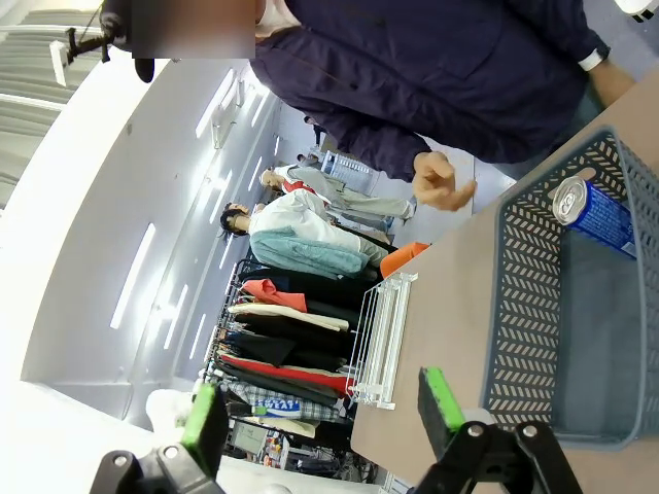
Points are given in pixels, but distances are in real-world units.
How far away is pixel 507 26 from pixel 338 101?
33.3 cm

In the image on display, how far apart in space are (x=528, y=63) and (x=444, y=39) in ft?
0.495

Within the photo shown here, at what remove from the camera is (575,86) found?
0.514 metres

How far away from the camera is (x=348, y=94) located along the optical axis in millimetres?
621

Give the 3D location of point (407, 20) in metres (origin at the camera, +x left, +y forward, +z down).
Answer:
(-0.128, 0.489, -0.368)

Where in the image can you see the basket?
(516,330)

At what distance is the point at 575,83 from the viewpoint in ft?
1.676

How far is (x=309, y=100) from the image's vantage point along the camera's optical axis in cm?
68.9

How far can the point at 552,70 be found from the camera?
50.0cm

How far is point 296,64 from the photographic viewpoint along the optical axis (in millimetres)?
604

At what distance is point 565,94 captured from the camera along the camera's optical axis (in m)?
0.525

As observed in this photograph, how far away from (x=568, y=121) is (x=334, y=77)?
44.4 cm

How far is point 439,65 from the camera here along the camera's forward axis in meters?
0.534

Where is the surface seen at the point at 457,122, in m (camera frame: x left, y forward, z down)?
(-0.244, 0.627, -0.248)

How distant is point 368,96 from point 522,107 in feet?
0.914
